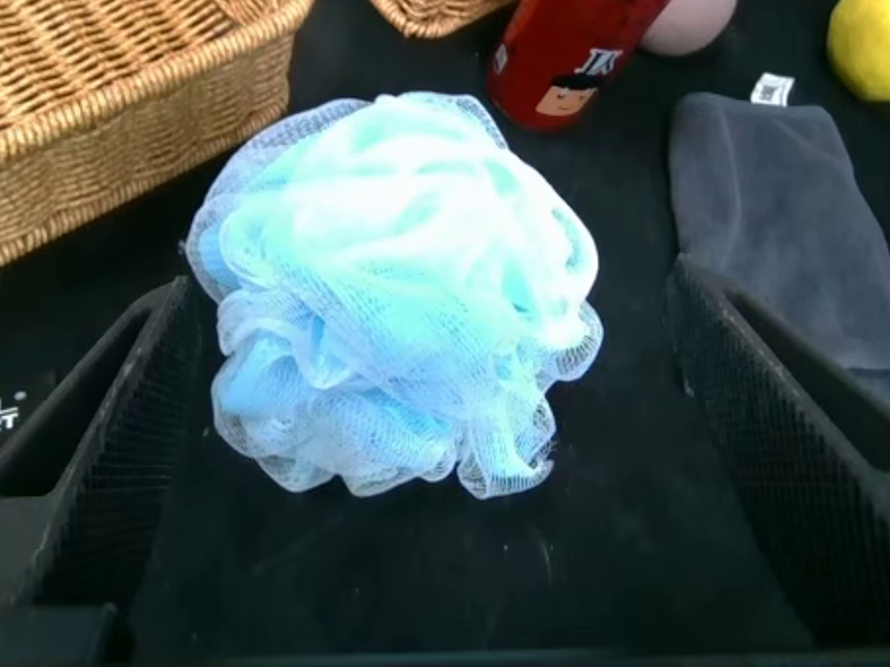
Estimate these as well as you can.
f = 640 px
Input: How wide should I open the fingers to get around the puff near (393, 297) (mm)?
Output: Somewhere near 124 mm.
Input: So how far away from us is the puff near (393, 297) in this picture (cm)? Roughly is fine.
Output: 18 cm from the camera.
